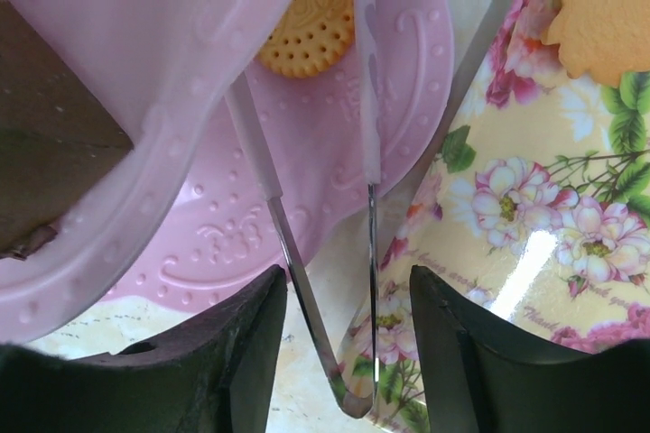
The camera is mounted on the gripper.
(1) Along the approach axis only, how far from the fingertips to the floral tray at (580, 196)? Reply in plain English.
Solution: Moving straight along its axis, the tool tip reaches the level of the floral tray at (580, 196) after 2.5 centimetres.
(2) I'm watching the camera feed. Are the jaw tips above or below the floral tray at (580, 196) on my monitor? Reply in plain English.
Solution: The jaw tips appear below the floral tray at (580, 196) in the shot.
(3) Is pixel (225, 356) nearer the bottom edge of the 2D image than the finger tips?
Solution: Yes.
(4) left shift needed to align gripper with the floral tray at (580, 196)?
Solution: no
